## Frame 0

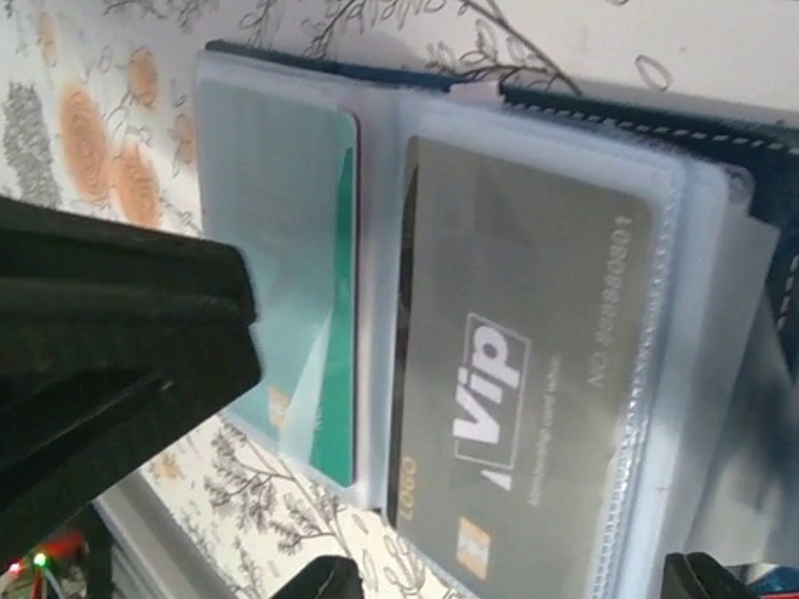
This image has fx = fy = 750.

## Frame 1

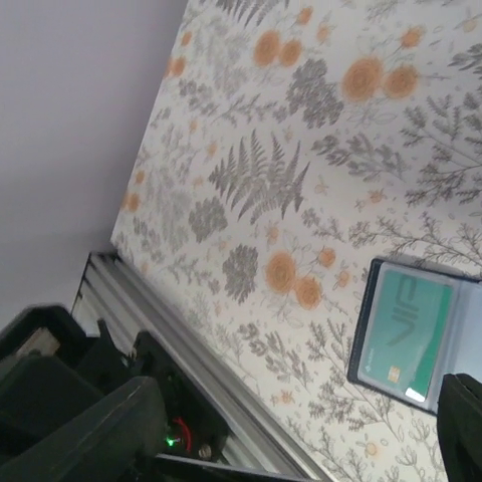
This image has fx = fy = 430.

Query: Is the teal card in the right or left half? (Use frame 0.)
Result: left
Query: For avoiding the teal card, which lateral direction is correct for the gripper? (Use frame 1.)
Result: left
